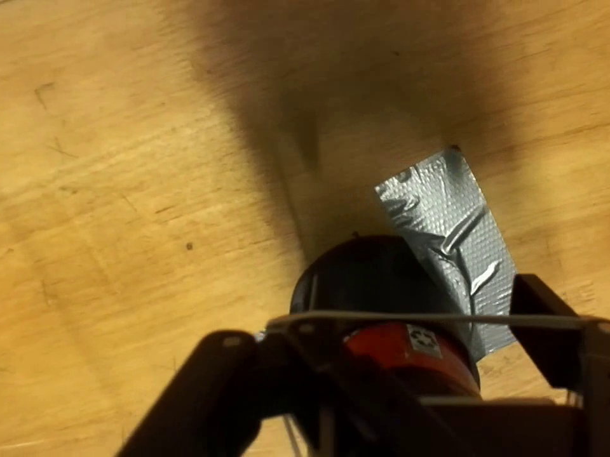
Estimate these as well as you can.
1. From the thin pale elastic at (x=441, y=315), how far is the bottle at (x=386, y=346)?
Approximately 4.3 cm.
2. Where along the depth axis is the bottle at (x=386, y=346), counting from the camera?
Approximately 18.1 cm.
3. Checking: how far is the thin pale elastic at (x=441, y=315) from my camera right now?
Approximately 21.1 cm.
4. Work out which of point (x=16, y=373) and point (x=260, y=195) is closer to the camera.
Point (x=260, y=195).
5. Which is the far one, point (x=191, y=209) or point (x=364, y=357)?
Point (x=191, y=209).
